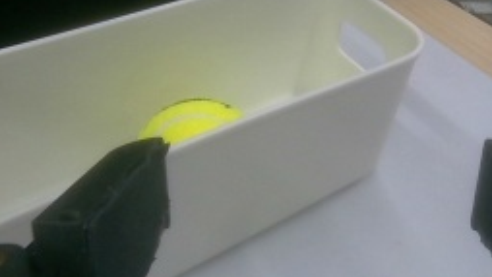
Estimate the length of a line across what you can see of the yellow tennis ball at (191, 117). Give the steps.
Actual span: about 4.7 cm
Endpoints: (140, 137), (227, 104)
Apparent span = sqrt((227 - 140)^2 + (137 - 104)^2) = 93 px
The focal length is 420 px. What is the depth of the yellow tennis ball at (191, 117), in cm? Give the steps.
Distance = focal length * actual span / apparent span = 420 * 4.7 / 93 = 21.2 cm
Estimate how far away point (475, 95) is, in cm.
31.7
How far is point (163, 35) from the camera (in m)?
0.220
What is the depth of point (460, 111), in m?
0.303
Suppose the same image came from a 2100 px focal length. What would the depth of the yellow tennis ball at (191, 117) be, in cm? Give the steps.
Distance = focal length * actual span / apparent span = 2100 * 4.7 / 93 = 106.1 cm
